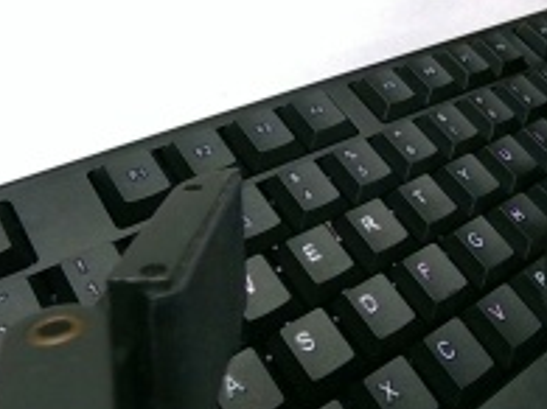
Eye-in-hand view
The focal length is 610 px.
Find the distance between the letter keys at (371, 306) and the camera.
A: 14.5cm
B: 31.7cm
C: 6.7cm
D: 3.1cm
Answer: A
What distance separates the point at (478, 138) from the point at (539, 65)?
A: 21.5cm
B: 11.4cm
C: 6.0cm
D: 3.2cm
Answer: C
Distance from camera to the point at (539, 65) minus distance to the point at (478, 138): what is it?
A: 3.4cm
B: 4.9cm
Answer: A
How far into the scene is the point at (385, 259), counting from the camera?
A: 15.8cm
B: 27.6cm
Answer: A
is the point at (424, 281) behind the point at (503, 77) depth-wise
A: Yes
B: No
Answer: B
